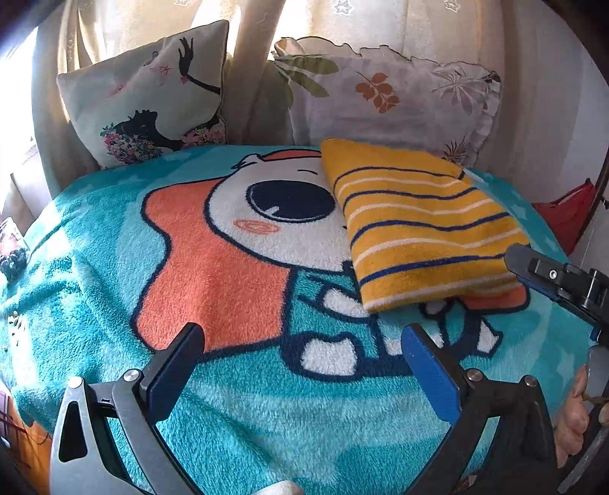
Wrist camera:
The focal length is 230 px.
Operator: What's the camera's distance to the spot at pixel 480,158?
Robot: Around 42.4 centimetres.
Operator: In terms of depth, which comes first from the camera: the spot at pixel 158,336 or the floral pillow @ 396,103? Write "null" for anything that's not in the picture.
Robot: The spot at pixel 158,336.
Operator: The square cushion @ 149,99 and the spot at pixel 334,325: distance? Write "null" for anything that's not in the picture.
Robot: Around 42.3 centimetres.
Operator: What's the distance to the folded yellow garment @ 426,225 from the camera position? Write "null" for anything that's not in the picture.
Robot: Around 18.8 centimetres.
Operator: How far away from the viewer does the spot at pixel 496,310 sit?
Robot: Around 18.0 centimetres.
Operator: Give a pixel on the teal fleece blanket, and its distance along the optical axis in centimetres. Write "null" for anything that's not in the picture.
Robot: 244,430, 11.1 centimetres
